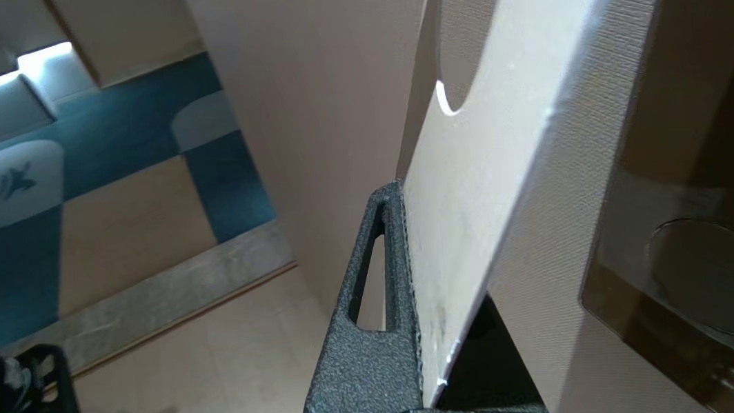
| direct distance the surface at <72, 57>–the surface at <286, 285> | 222.8 cm. |
| direct distance the surface at <230, 1>–the surface at <603, 185> | 48.5 cm. |
| the surface at <230, 1> camera range | 51.3 cm. |
| farther target (the surface at <72, 57>, the surface at <621, 241>) | The surface at <72, 57>. |
| depth to the surface at <286, 285> | 132.8 cm. |
| the surface at <87, 110> camera depth | 254.7 cm. |
| the surface at <505, 275> camera depth | 25.0 cm. |
| true distance the surface at <87, 110> to the surface at <621, 241> | 299.2 cm. |
